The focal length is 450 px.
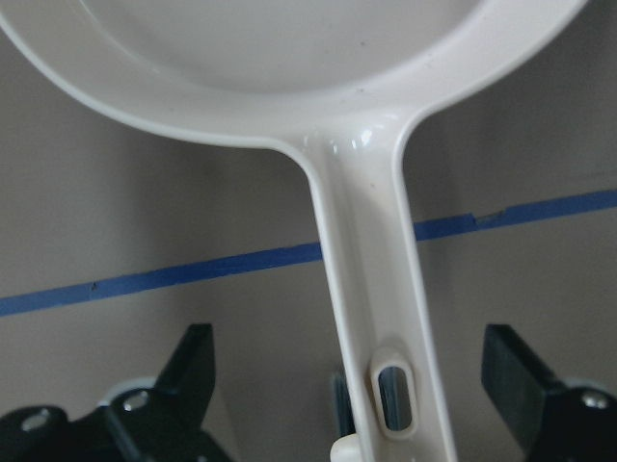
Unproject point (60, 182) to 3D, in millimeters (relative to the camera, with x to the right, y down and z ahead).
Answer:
(-117, -22, 206)

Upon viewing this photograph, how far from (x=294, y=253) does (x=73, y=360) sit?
4.92 inches

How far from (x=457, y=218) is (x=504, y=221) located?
0.025 metres

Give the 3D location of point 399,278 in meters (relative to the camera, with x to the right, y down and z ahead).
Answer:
(0.031, 0.018, 0.161)

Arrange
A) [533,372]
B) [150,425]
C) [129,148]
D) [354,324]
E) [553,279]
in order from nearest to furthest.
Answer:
[150,425]
[533,372]
[354,324]
[129,148]
[553,279]

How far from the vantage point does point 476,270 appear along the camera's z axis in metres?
0.229

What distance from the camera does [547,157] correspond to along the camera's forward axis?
21.8cm

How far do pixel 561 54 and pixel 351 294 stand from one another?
15.5 centimetres

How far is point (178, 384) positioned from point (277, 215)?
0.120 metres

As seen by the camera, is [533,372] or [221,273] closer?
[533,372]

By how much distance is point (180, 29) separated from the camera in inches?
7.39

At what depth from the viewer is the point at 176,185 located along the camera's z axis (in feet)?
0.691

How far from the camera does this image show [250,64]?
19.3 cm

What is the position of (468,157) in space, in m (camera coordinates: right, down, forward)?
(0.075, -0.035, 0.216)

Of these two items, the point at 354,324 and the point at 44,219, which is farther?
the point at 44,219

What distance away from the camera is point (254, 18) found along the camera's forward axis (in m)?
0.190

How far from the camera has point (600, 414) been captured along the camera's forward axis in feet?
0.313

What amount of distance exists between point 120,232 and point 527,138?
0.663 feet

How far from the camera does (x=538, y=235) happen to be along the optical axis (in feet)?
0.743

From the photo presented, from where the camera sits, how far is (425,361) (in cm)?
16.5

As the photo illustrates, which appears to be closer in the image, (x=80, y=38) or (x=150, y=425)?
(x=150, y=425)

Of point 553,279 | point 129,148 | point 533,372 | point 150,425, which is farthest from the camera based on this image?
point 553,279

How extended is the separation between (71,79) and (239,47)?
0.067 meters
